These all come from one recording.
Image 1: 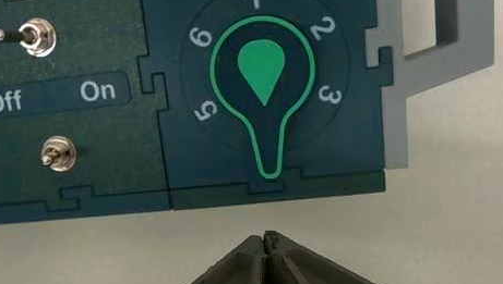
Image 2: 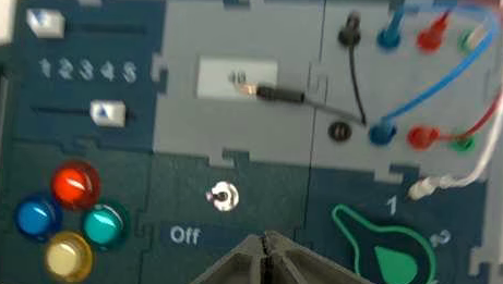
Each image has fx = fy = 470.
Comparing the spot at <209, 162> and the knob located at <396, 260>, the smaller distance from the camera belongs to the knob located at <396, 260>.
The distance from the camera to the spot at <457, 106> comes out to 0.270 m.
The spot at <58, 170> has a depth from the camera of 0.298 m.
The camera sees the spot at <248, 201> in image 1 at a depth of 0.216 m.
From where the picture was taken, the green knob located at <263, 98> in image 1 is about 0.187 m away.
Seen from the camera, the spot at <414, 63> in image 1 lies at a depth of 0.202 m.
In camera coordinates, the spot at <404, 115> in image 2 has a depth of 0.274 m.
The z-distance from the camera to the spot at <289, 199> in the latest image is 0.279 m.
